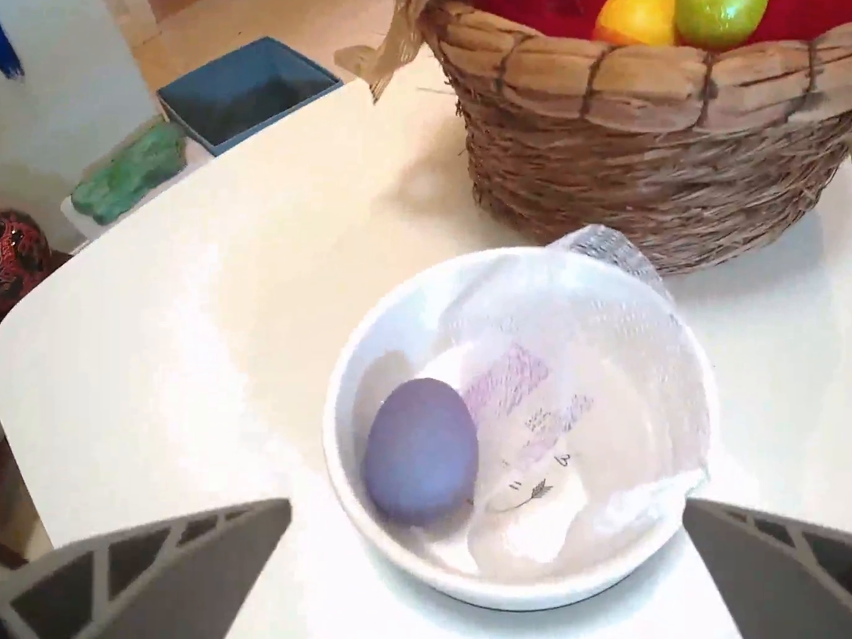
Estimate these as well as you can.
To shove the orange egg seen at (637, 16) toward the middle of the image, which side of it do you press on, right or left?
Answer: right
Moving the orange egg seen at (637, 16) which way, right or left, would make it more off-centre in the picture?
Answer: right
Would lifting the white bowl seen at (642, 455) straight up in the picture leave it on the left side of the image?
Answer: no
